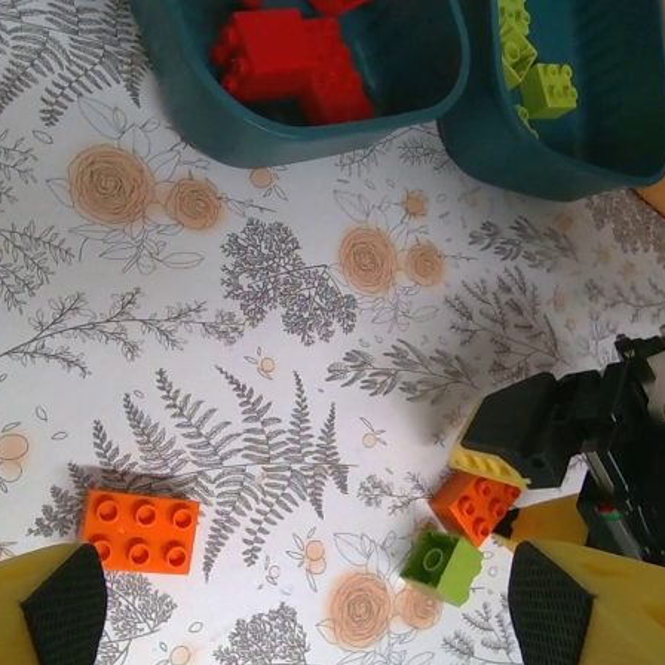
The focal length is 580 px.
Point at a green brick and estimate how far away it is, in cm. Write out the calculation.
Position in the image: (549, 95)
Edges: (546, 63), (550, 118)
Apparent span = sqrt((550 - 546)^2 + (118 - 63)^2) = 55 px
Actual span ≈ 3.6 cm
Depth = focal length * actual span / apparent span = 580 * 3.6 / 55 = 38.0 cm
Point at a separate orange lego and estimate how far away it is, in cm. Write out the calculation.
Position in the image: (140, 533)
Edges: (82, 527), (194, 540)
Apparent span = sqrt((194 - 82)^2 + (540 - 527)^2) = 113 px
Actual span ≈ 4.8 cm
Depth = focal length * actual span / apparent span = 580 * 4.8 / 113 = 24.6 cm
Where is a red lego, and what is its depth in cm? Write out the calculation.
Position in the image: (263, 52)
Edges: (212, 60), (311, 51)
Apparent span = sqrt((311 - 212)^2 + (60 - 51)^2) = 99 px
Actual span ≈ 5.1 cm
Depth = focal length * actual span / apparent span = 580 * 5.1 / 99 = 29.9 cm
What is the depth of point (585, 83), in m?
0.438
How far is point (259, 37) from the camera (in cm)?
28.4
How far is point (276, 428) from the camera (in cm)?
30.0
